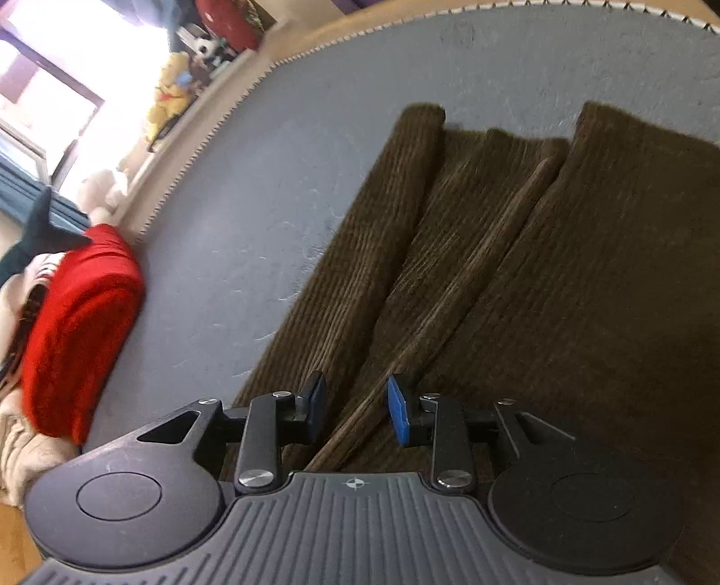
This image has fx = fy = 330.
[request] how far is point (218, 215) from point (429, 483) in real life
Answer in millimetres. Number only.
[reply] 696
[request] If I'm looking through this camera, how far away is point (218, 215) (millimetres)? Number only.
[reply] 639
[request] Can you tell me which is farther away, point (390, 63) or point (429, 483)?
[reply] point (390, 63)
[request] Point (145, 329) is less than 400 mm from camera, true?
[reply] no
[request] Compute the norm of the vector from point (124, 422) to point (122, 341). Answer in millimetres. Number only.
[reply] 270
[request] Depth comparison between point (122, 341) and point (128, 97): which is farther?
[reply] point (128, 97)
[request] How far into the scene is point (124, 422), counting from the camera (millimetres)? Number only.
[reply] 549
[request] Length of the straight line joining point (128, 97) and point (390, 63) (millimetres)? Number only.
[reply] 1567
